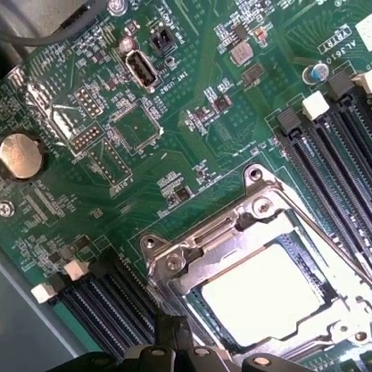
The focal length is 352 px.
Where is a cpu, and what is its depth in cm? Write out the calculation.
Location: (262, 294)
Endpoints: (225, 326), (299, 270)
Apparent span = √((299 - 225)² + (326 - 270)²) = 93 px
Actual span ≈ 4.2 cm
Distance from the camera = focal length × actual span / apparent span = 352 × 4.2 / 93 = 15.9 cm
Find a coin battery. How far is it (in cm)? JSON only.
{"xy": [21, 157], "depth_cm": 15.5}
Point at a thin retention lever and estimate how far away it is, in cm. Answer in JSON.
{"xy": [365, 273], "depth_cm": 15.5}
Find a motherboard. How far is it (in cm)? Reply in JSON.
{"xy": [153, 107], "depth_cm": 14.8}
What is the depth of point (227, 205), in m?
0.156
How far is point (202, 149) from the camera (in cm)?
15.0
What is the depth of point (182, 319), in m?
0.140
